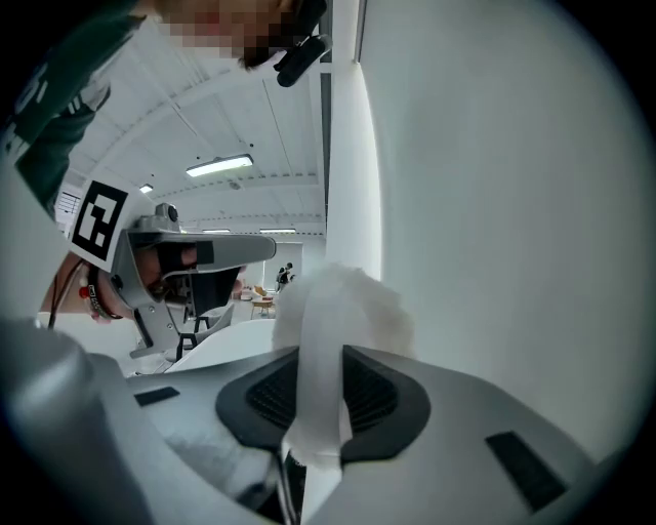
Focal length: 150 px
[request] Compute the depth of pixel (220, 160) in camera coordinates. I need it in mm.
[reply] 1625 mm
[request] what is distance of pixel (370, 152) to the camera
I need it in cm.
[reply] 50.1 cm
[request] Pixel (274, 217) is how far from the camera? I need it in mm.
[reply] 4254 mm
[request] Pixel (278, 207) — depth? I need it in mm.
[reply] 3726 mm
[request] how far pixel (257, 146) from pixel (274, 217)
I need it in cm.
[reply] 255.8 cm
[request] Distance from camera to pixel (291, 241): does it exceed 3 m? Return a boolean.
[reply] true
